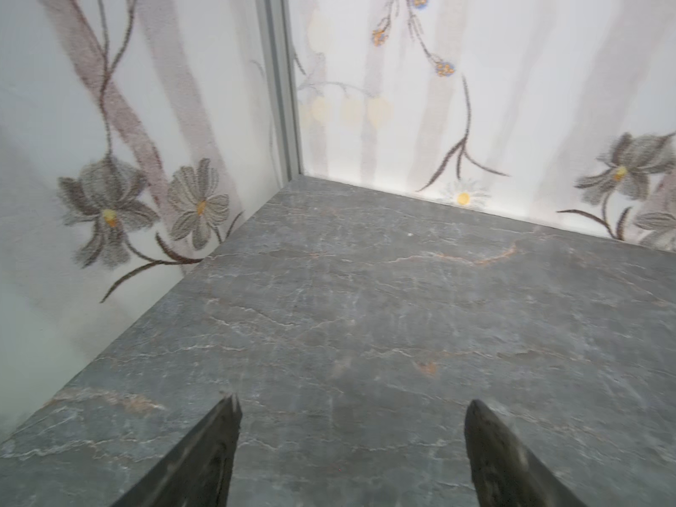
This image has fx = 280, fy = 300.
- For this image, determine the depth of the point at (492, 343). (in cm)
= 26
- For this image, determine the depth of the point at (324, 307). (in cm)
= 30
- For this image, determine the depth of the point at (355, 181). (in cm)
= 53
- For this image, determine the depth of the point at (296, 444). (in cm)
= 21
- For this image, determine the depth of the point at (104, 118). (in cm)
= 27
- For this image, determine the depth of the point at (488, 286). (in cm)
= 32
